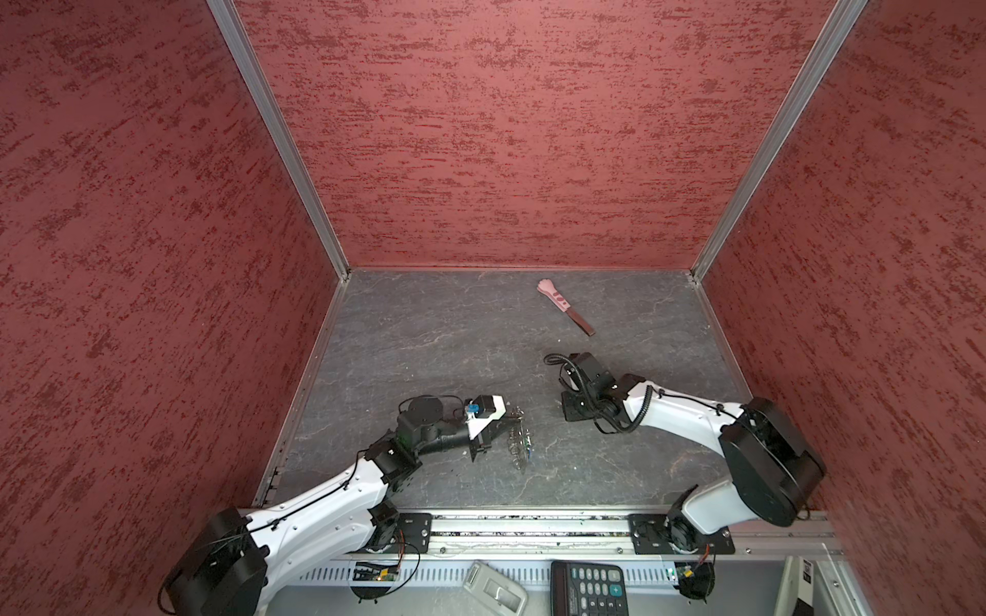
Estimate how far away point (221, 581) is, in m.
0.41
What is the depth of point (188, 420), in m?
0.66
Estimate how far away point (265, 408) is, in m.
0.88
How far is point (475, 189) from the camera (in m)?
1.04
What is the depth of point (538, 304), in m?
1.15
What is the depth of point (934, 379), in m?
0.59
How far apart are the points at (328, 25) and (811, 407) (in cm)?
129.8
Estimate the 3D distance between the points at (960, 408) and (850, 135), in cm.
52.4
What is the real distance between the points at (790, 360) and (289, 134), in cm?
133.4
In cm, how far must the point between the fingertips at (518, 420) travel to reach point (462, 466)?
21.9
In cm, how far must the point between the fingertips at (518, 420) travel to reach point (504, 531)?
24.5
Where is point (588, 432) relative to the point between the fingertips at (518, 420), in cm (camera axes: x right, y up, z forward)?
17.5, -8.2, 16.9
